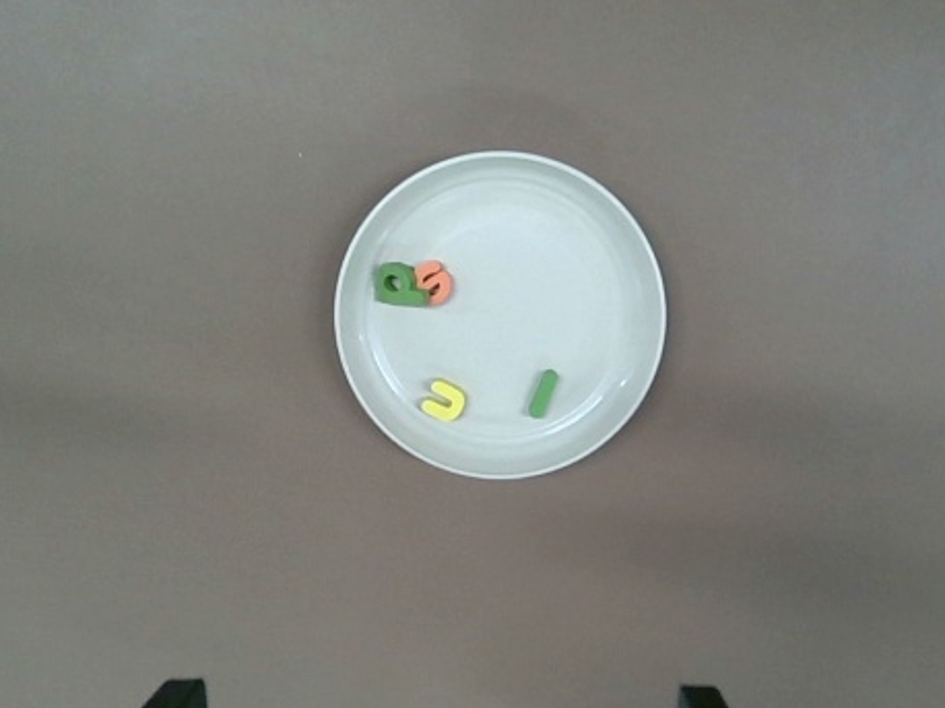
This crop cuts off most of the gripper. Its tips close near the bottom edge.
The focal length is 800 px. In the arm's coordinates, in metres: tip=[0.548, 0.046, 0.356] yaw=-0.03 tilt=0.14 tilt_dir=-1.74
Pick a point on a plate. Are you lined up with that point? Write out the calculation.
Plate: at (549, 263)
Spot straight below the gripper: (490, 364)
Gap right in the image ≈ 0.037 m
Gap up in the image ≈ 0.062 m
Image right, in the arm's axes = (cos(yaw), sin(yaw)) = (cos(-0.03), sin(-0.03)) = (1.000, -0.030)
Image up, in the arm's axes = (-sin(yaw), cos(yaw)) = (0.030, 1.000)
Move = gap right · image right + gap up · image up = 0.037 · (1.000, -0.030) + 0.062 · (0.030, 1.000) = (0.039, 0.061) m
Target = tip + move = (0.548, 0.046) + (0.039, 0.061) = (0.587, 0.107) m
Distance to move = √(0.039² + 0.061²) = 0.072 m
Lined up (within 0.02 m)? 0.072 ≥ 0.02, so no
